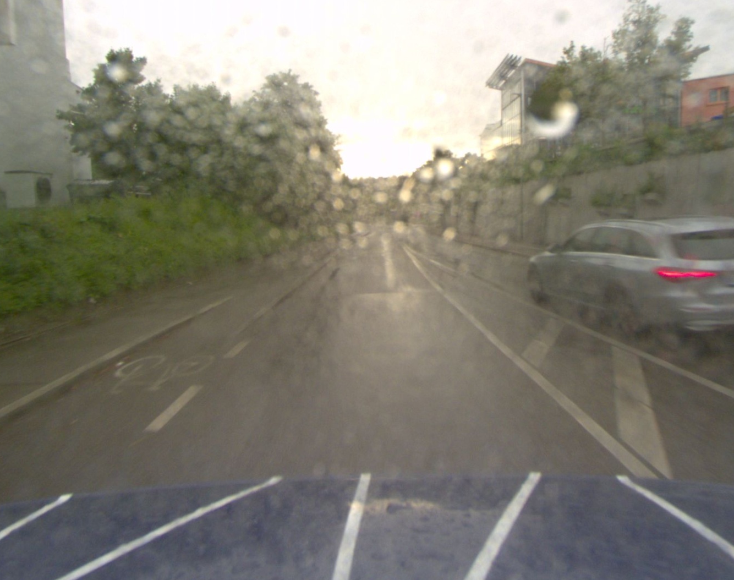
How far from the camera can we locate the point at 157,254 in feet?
38.3

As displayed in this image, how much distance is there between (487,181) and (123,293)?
34259 millimetres

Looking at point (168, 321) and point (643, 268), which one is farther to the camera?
point (168, 321)

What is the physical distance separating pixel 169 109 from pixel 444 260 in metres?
13.0

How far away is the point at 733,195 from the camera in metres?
11.8

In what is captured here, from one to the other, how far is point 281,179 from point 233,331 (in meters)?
25.4

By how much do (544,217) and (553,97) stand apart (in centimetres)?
694

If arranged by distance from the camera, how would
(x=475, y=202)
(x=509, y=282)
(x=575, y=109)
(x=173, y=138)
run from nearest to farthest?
(x=509, y=282), (x=173, y=138), (x=575, y=109), (x=475, y=202)

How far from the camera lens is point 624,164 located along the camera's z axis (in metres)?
16.8

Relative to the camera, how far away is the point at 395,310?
30.7ft

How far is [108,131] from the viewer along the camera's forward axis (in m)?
19.5

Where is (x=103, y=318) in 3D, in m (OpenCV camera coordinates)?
(-4.53, 0.45, 8.74)

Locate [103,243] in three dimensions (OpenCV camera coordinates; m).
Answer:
(-5.57, -1.00, 10.53)

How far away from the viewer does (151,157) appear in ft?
70.2

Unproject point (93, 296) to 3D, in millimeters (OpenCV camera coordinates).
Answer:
(-4827, 75, 8902)

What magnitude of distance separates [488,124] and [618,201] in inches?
1883

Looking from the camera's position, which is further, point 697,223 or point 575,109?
point 575,109

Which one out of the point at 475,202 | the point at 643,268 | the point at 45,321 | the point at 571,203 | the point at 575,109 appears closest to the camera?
the point at 643,268

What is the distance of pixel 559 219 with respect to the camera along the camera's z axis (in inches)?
895

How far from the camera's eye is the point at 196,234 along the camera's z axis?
50.8 ft

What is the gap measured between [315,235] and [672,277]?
112 ft

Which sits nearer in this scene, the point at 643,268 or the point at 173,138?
the point at 643,268

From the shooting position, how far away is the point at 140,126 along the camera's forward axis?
1966 cm
